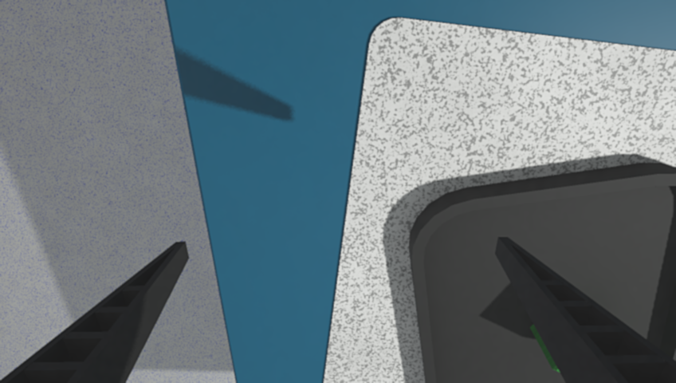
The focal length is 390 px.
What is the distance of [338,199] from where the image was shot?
195 millimetres

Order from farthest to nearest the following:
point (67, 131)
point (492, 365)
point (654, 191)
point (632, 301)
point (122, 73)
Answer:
point (67, 131) > point (122, 73) > point (492, 365) > point (632, 301) > point (654, 191)

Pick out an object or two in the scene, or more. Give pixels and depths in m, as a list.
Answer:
- tray (564, 236): 0.194 m

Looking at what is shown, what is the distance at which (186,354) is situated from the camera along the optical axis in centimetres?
114.0

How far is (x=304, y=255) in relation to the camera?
8.30 inches

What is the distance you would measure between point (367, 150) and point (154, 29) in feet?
2.43

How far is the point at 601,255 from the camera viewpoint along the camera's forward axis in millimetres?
198

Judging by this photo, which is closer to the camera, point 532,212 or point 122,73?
point 532,212

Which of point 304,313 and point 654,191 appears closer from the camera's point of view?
point 654,191

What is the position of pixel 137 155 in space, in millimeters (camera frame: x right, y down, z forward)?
(-448, -79, 872)

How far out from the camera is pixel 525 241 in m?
0.20

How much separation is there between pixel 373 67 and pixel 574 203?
4.54 inches

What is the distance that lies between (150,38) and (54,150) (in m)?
0.36

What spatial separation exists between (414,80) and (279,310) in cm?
14.8

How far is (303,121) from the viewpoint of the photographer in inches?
7.03

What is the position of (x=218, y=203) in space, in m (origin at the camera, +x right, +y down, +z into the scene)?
(-0.061, 0.006, 0.199)

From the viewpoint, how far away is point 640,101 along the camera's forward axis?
0.17m

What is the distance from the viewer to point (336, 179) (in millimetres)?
190
